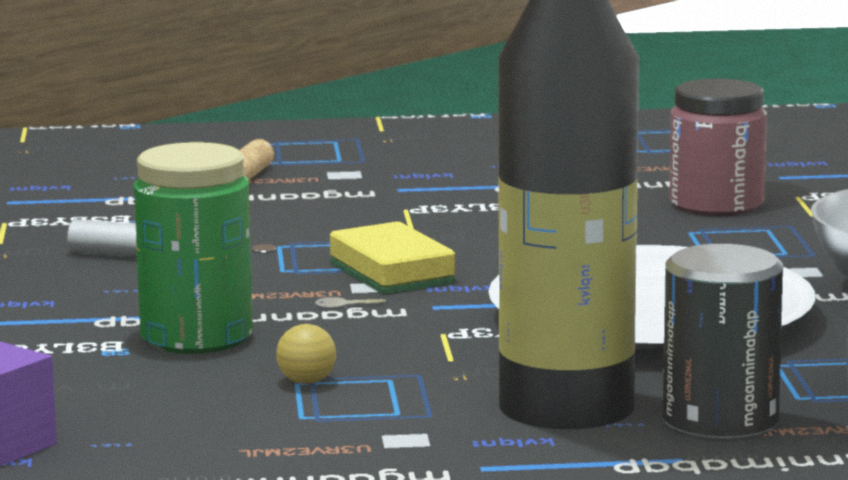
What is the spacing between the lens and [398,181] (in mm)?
2322

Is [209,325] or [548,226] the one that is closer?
[548,226]

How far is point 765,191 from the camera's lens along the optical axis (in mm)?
2280

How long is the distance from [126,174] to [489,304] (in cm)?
48.4

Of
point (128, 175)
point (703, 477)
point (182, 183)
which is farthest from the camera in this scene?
point (128, 175)

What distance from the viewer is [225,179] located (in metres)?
1.862

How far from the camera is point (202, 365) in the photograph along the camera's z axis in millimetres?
1865

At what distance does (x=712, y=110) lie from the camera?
2181 mm

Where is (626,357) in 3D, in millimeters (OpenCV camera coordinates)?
(129, 75, 1745)

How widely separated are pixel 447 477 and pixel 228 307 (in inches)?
11.22

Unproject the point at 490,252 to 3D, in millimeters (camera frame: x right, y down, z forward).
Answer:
(52, 10, 2117)

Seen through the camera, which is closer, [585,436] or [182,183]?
[585,436]

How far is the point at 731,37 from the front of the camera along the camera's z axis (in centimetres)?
643.6

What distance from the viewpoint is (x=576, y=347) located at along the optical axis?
172.3 centimetres

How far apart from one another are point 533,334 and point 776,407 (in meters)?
0.160

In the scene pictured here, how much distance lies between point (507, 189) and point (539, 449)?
164 mm

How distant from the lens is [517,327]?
1735 millimetres

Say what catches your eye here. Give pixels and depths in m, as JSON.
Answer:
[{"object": "jar", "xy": [717, 147], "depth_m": 2.186}]
